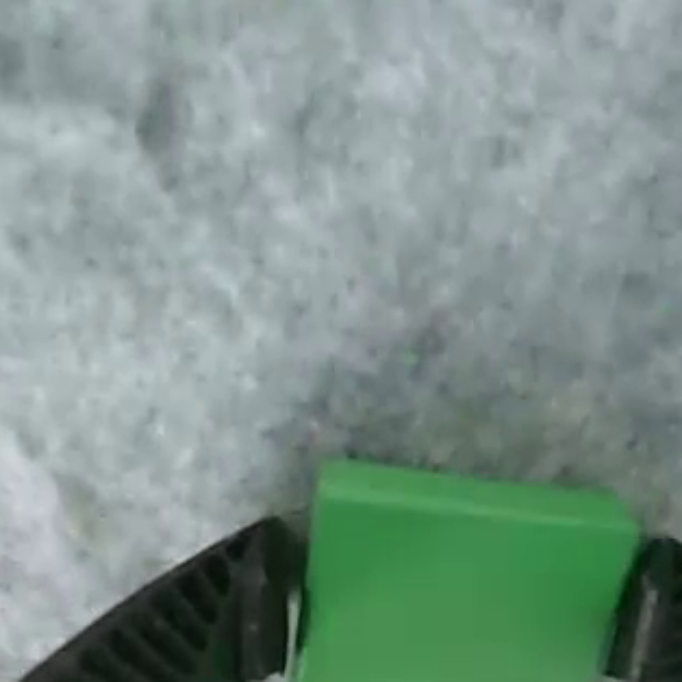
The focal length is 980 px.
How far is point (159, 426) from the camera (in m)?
0.114
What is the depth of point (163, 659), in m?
0.099
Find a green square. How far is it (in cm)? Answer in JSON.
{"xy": [461, 596], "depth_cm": 11.2}
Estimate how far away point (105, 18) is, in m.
0.100
